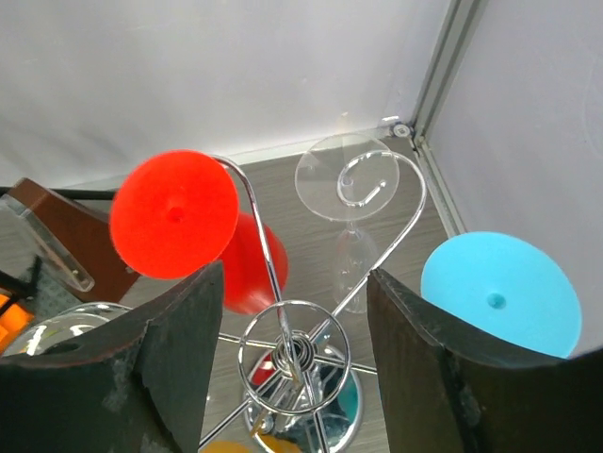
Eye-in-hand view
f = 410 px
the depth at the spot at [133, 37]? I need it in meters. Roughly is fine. 0.46 m
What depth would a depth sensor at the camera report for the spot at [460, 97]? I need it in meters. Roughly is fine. 0.57 m
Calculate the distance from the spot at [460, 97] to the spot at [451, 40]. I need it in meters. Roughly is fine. 0.08 m
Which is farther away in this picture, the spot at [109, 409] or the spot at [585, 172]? the spot at [585, 172]
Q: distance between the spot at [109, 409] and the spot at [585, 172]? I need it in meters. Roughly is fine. 0.45 m
